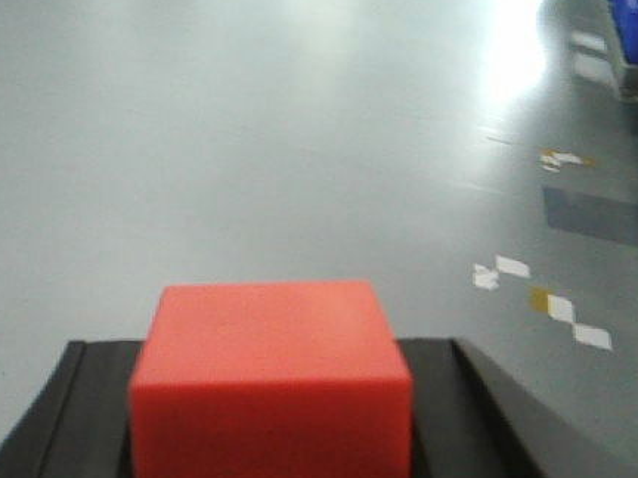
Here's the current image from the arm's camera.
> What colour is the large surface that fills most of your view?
The surface is grey.
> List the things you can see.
Red block, dark gripper fingers, grey surface, white and yellowish patches, dark rectangle, blue item
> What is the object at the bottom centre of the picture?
A block
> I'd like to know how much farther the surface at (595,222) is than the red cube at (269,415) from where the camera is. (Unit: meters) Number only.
1.75
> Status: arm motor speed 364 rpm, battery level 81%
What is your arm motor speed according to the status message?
My arm motor speed is 364 rpm.
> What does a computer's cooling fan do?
It moves air through the computer to keep its parts from overheating.
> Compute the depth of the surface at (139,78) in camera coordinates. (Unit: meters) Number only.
2.11
